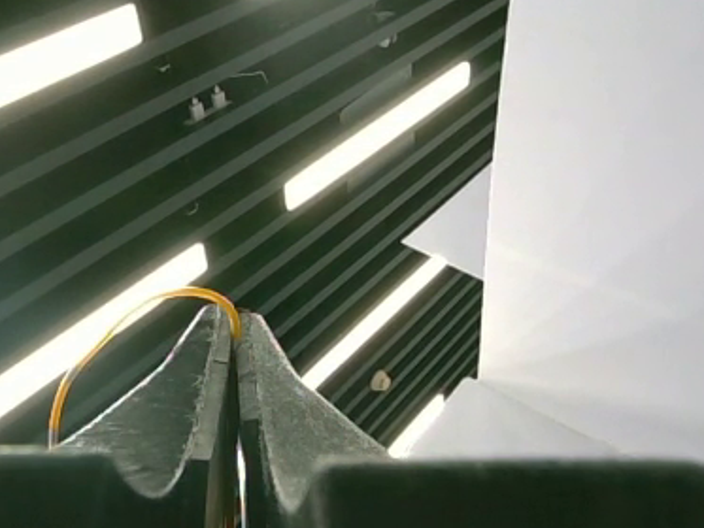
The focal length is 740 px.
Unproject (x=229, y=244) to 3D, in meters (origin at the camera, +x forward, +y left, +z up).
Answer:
(2.430, 0.409, 0.066)

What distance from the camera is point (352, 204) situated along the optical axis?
296.9 centimetres

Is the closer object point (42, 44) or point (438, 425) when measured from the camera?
point (438, 425)

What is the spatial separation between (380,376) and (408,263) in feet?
1.868

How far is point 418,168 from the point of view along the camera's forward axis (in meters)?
3.362

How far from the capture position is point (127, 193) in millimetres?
2015

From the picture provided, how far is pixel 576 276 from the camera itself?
87.3 centimetres

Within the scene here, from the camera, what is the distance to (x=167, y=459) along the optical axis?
0.073 m

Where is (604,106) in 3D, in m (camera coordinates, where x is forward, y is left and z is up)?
(0.743, -0.239, 0.152)

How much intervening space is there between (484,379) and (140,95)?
4.272ft

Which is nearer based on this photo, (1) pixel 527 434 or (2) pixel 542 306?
(2) pixel 542 306

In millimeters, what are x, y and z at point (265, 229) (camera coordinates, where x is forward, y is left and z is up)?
(2527, 301, 120)

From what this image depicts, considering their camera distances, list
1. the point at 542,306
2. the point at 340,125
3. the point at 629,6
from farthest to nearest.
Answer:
1. the point at 340,125
2. the point at 542,306
3. the point at 629,6

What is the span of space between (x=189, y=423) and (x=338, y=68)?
269.9 cm

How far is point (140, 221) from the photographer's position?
1998 mm

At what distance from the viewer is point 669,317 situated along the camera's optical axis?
0.832 meters

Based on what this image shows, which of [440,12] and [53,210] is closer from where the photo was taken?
[53,210]

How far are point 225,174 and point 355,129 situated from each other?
2.419 feet

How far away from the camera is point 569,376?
3.158ft

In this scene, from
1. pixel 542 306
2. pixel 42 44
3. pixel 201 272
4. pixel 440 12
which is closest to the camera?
pixel 542 306

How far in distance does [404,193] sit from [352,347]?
72.0 cm

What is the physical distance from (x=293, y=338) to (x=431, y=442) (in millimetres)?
1994

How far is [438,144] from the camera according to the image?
11.217ft
